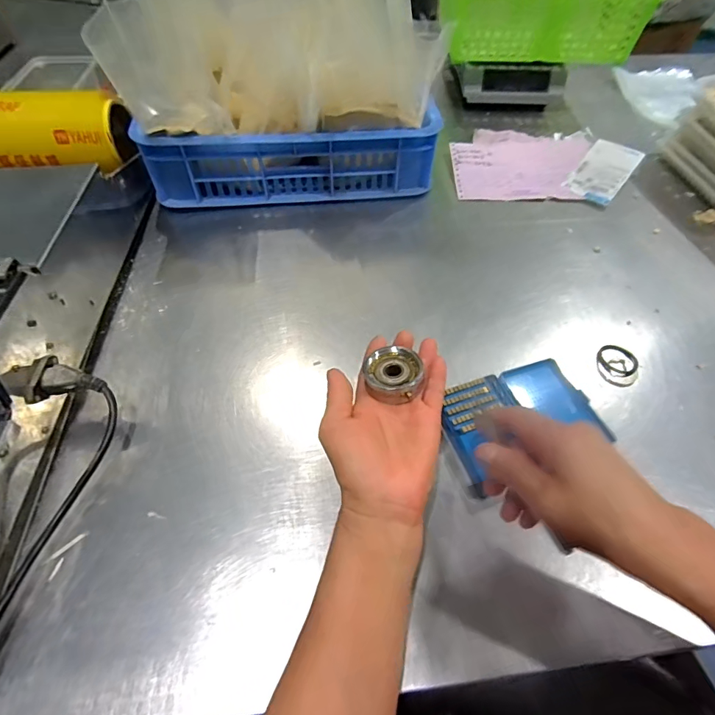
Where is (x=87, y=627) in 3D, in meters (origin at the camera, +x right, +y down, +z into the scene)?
(-0.201, 0.201, 0.339)

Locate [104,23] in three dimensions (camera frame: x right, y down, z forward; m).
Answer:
(-0.264, -0.350, 0.449)

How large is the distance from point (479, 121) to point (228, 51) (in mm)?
448

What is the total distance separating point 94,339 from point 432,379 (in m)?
0.37

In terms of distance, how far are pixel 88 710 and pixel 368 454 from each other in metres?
0.26

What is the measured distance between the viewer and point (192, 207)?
0.62 meters

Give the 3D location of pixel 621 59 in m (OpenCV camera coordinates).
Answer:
(0.467, -0.527, 0.721)

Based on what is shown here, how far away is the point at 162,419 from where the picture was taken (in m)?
0.43

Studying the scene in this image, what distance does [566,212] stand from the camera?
2.020 feet

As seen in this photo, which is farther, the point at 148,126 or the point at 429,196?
the point at 429,196

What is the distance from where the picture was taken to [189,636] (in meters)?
0.33

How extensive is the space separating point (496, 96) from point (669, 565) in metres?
0.81

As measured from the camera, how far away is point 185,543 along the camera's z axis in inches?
14.54

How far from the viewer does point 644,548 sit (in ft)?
0.73

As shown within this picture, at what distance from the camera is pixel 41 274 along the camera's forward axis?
402 millimetres

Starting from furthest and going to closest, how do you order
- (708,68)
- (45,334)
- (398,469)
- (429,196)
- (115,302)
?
(708,68) → (429,196) → (115,302) → (45,334) → (398,469)

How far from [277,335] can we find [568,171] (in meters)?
0.54

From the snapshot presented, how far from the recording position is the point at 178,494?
1.292 ft

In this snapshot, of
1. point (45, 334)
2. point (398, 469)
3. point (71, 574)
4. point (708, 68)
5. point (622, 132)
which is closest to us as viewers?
point (398, 469)

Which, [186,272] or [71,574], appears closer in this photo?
[71,574]

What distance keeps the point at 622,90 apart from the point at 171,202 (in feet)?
2.93

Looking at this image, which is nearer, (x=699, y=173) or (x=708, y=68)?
(x=699, y=173)

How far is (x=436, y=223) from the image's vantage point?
604 mm
